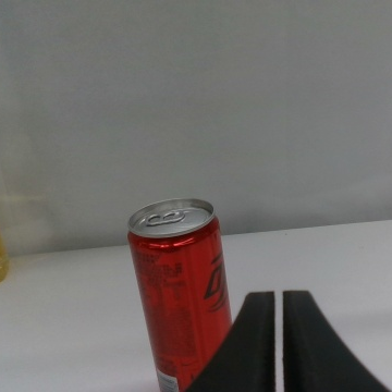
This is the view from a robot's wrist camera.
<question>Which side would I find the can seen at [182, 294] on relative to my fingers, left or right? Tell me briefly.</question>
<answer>The answer is left.</answer>
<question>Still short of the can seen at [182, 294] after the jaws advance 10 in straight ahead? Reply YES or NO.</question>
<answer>NO</answer>
